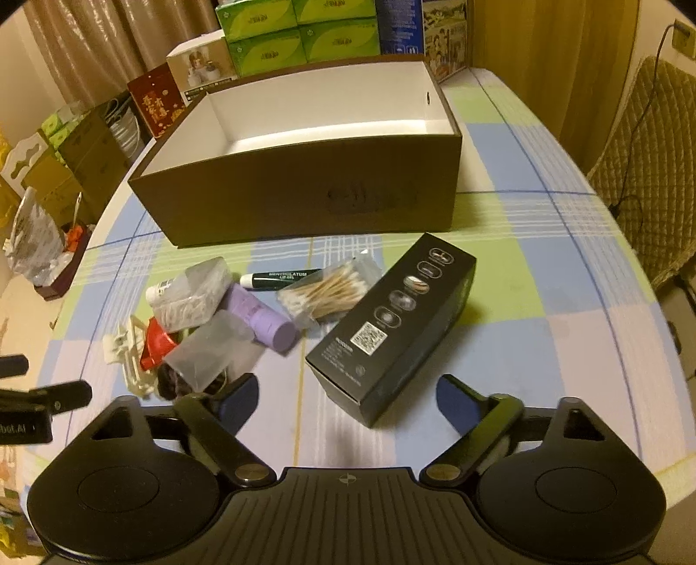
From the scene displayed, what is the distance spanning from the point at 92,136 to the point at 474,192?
139.4 cm

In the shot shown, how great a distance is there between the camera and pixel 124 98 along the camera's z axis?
1047mm

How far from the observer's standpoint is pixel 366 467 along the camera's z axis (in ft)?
0.708

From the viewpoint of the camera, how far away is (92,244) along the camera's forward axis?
0.425 meters

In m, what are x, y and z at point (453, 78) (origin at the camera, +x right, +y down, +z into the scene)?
(0.227, -0.471, 0.550)

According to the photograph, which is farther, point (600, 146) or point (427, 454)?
point (600, 146)

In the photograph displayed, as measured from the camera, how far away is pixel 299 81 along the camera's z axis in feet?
1.313

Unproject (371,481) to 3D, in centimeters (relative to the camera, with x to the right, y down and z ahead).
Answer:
(0.5, 3.5, 5.5)

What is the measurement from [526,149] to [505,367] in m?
0.346

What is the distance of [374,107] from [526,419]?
0.484 meters

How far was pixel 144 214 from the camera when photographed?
0.433m

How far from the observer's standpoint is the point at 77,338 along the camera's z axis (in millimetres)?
321

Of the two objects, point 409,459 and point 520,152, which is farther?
point 520,152

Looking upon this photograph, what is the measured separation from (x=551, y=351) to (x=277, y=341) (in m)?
0.237

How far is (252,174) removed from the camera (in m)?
0.277

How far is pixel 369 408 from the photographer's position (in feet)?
0.625

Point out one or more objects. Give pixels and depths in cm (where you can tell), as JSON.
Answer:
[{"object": "clear floss box", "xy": [192, 291]}, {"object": "open brown storage box", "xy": [305, 200], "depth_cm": 30.4}, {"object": "cotton swab bag", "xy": [331, 289], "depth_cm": 28.6}, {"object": "checked tablecloth", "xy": [544, 270], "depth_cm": 28.6}, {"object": "purple tube", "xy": [266, 324], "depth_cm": 26.4}, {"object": "black carton", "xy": [392, 326], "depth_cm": 18.9}]

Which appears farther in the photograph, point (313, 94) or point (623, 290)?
point (313, 94)
